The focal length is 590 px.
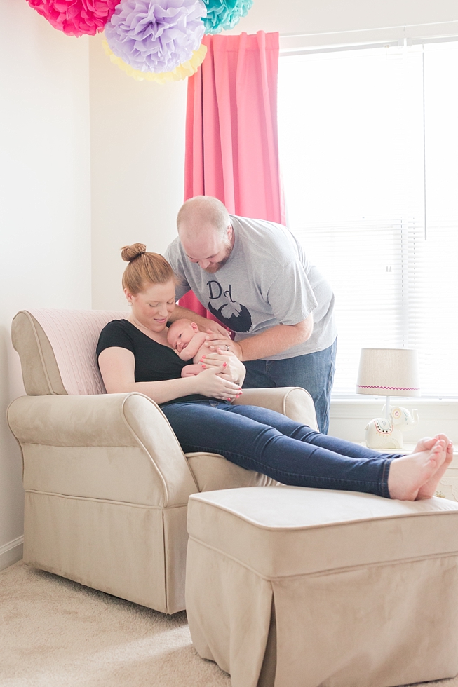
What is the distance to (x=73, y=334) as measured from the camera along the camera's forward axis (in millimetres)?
2164

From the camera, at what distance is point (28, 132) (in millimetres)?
2436

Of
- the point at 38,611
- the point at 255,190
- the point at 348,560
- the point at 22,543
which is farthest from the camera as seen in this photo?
the point at 255,190

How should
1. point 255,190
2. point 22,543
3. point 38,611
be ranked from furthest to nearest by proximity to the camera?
1. point 255,190
2. point 22,543
3. point 38,611

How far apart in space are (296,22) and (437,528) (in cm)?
273

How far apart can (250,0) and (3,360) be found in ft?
5.76

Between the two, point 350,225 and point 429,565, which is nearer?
point 429,565

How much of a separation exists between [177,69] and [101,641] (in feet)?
7.14

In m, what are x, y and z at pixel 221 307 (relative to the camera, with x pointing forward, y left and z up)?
(2.54, 0.03, 0.16)

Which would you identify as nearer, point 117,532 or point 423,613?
point 423,613

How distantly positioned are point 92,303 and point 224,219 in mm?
1149

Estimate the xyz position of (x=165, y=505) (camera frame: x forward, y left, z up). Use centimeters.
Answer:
(165, 18, -45)

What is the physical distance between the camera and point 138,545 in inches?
67.2

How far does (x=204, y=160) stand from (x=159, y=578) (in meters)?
2.06

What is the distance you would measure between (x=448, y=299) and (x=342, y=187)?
81 centimetres

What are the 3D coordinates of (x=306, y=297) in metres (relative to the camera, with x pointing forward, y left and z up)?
(2.39, -0.31, 0.19)

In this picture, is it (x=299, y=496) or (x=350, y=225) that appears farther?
(x=350, y=225)

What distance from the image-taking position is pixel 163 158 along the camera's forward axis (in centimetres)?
312

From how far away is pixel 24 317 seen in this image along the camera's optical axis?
81.8 inches

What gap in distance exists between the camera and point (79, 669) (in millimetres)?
1427

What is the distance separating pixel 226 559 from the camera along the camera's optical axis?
1350 mm

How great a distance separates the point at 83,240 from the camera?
3.02m

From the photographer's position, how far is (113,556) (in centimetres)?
178
